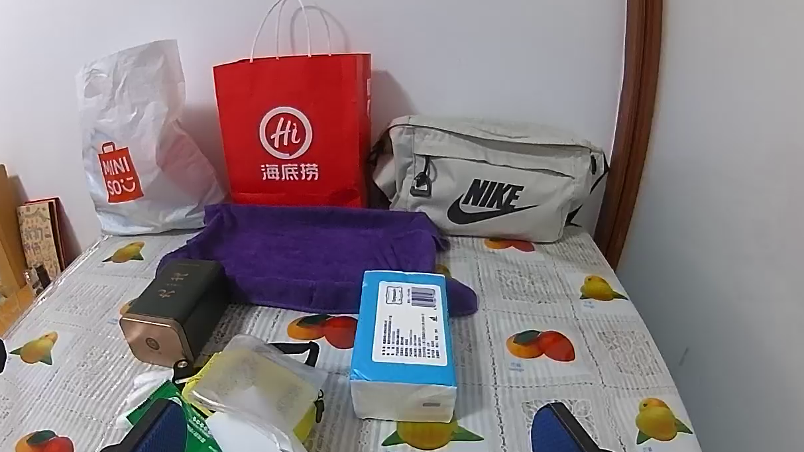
**Quick check: width of the blue tissue pack at pixel (401, 375)?**
3.4 in

**Depth to the purple towel at pixel (301, 258), please.**
22.5 in

